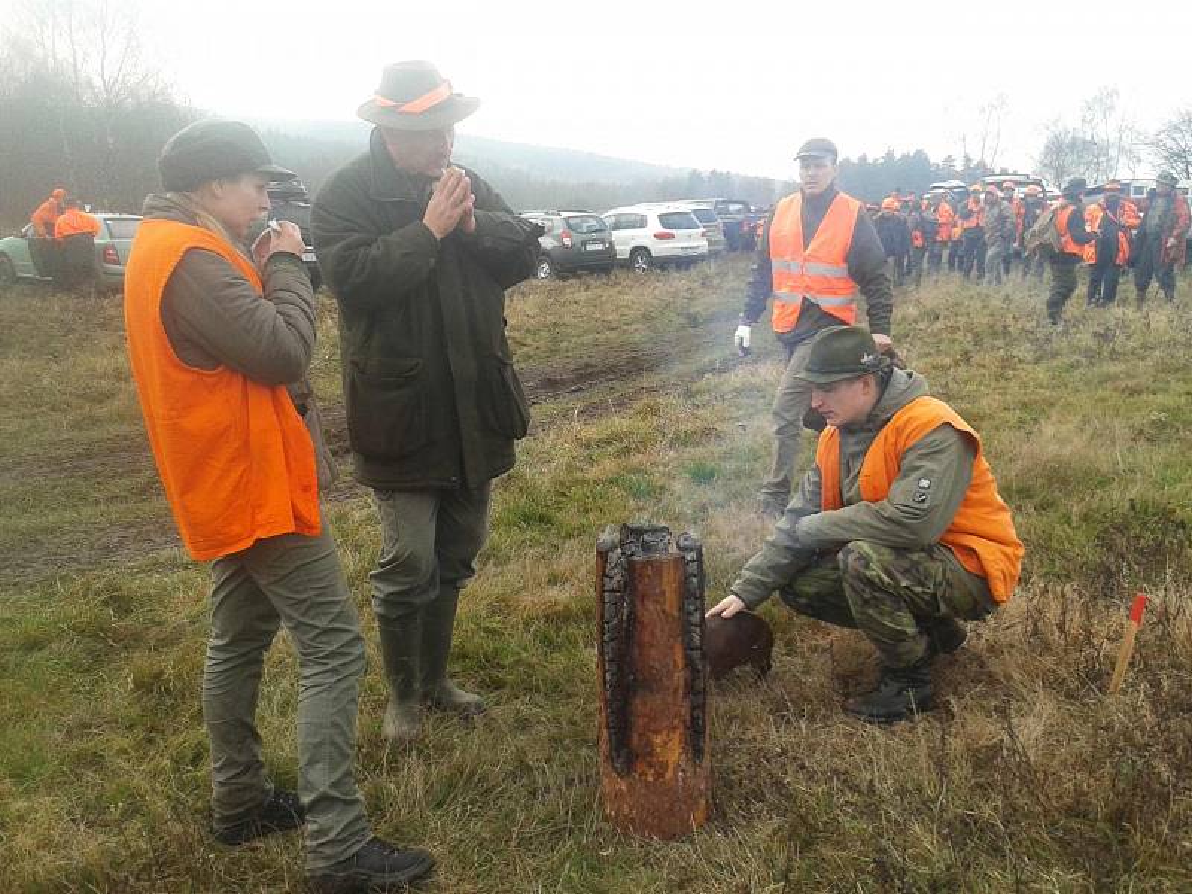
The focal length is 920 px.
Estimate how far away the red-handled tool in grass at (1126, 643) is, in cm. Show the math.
Edge pixels: (1142, 592), (1115, 694)
Physical size: about 32.3 cm
Size in pixels = sqrt((1142 - 1115)^2 + (694 - 592)^2) = 106 px
Distance from the camera = focal length * physical size / size in pixels = 920 * 32.3 / 106 = 280.3 cm
